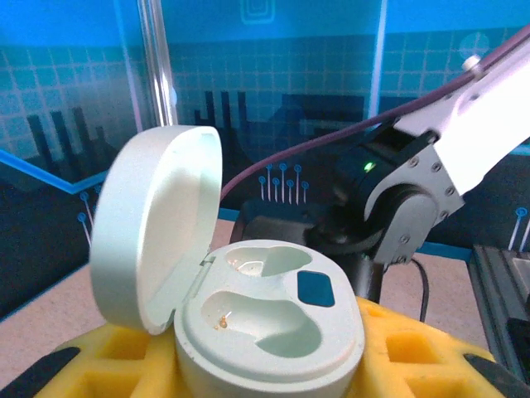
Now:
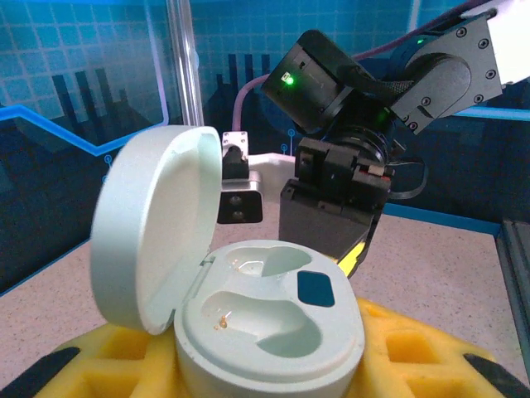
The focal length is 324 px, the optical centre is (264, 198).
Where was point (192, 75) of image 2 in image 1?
[170, 110]
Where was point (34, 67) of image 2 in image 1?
[9, 109]
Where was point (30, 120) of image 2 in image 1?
[2, 161]
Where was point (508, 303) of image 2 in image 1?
[482, 329]
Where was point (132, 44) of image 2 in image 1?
[110, 83]
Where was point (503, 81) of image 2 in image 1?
moved
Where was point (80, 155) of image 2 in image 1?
[55, 193]
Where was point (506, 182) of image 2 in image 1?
[473, 209]
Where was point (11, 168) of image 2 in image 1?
out of view
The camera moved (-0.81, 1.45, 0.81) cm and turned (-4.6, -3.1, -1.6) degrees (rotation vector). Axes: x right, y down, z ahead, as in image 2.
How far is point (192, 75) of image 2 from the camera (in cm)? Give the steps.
Match in image 1: (170, 110)
Lens distortion: small
With the camera's turn undone = (170, 110) rotated by (4.6, 3.1, 1.6) degrees = (189, 80)
Parallax in y = 80 - 75 = 5 px, too small to triangulate
Depth ≈ 78.8 cm
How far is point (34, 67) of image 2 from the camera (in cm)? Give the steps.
Match in image 1: (9, 109)
Lens distortion: small
With the camera's turn undone = (9, 109) rotated by (4.6, 3.1, 1.6) degrees = (33, 78)
Parallax in y = 78 - 67 = 11 px
Pixels from centre = 78 - 198 = -120 px
Depth = (focal length * move down - pixels from centre * move ahead) / parallax = (324 * 1.45 - (-120) * 0.81) / 11 = (469.8 - (-97.2)) / 11 = 567 / 11 = 51.5 cm
